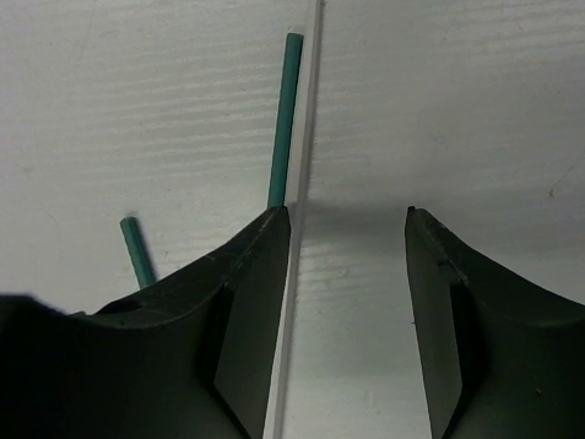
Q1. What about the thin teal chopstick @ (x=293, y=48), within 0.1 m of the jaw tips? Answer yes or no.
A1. yes

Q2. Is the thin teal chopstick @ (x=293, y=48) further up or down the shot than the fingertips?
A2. up

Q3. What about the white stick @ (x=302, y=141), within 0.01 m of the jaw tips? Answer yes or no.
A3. no

